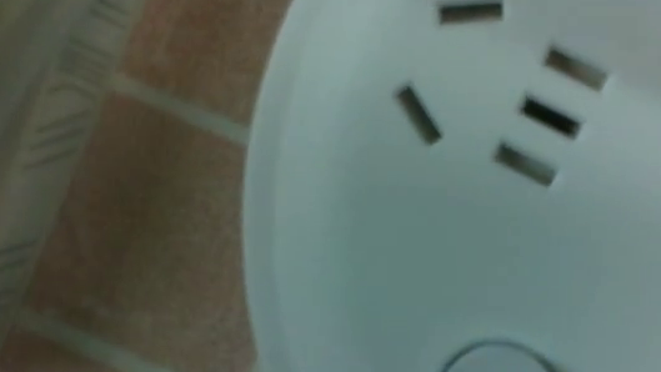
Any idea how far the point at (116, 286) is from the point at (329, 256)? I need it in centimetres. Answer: 5 centimeters.
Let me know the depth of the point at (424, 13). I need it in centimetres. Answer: 14 centimeters.
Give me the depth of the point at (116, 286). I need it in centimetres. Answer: 17 centimeters.
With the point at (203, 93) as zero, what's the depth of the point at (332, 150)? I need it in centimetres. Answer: -3 centimeters.
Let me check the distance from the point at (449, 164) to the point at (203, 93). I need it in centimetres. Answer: 5 centimeters.
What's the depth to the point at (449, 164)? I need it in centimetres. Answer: 14 centimeters.
